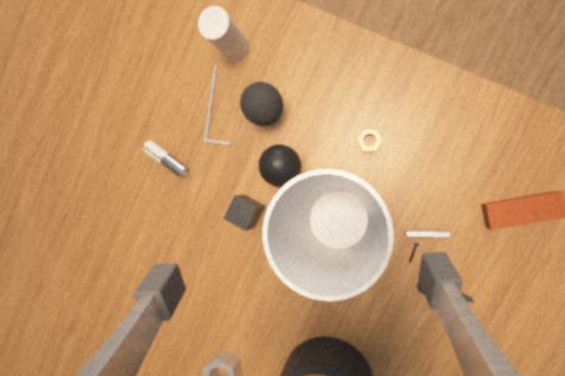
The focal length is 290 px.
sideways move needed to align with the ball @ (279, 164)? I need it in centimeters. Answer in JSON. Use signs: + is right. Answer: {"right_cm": -2.6}
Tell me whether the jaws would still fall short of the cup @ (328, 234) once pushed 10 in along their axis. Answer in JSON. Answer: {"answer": false}
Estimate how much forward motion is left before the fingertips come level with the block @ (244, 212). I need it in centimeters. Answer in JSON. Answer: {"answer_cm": 14.4}
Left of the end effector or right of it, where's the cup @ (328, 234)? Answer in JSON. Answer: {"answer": "right"}
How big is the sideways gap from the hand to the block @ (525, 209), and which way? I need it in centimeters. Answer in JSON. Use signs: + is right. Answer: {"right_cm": 18.3}
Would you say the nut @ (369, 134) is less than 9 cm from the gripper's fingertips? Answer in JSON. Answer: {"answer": false}
